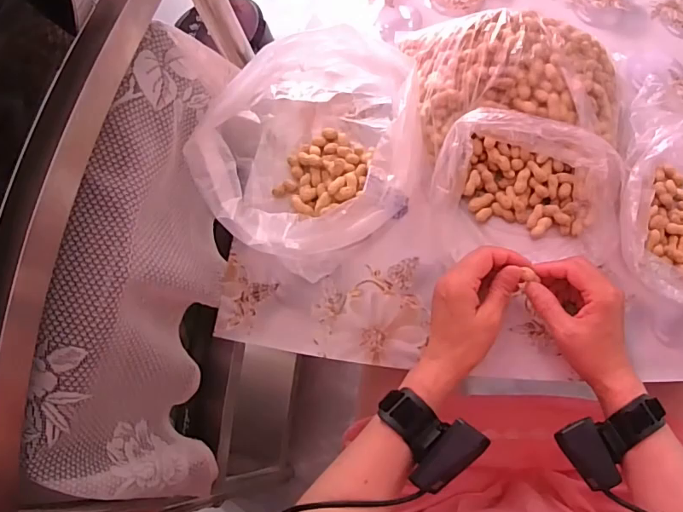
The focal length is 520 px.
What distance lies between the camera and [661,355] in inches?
17.19

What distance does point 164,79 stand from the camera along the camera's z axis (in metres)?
0.484

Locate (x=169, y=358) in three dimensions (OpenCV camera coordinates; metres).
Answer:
(-0.180, 0.110, 0.519)

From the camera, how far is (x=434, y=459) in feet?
1.334

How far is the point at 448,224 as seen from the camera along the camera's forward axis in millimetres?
501

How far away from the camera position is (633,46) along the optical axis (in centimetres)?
54.6

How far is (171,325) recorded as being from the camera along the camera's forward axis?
21.58 inches

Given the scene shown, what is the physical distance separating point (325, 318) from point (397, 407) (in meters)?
0.130

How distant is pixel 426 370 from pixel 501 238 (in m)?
0.162

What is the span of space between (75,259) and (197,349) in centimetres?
31.4

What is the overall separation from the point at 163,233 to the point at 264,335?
0.465ft

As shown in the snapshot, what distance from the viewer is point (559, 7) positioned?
0.580 metres

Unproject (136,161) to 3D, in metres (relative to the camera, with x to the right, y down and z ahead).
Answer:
(-0.191, -0.078, 0.449)

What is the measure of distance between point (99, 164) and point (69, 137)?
7.7 centimetres

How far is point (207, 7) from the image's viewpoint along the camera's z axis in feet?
1.673

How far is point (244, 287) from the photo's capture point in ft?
1.805

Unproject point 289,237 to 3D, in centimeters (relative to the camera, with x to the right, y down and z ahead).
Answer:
(-4.7, -1.5, 47.0)
